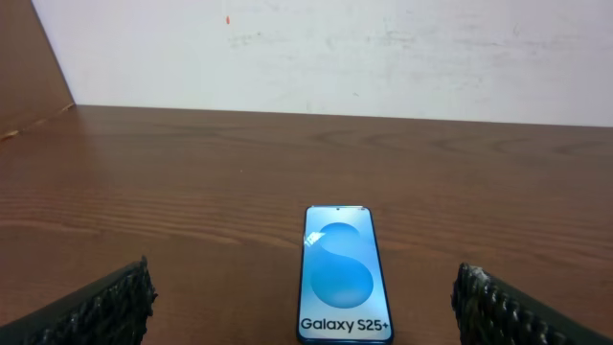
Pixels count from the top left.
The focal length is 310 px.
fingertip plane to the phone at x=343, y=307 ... 0.109 m.
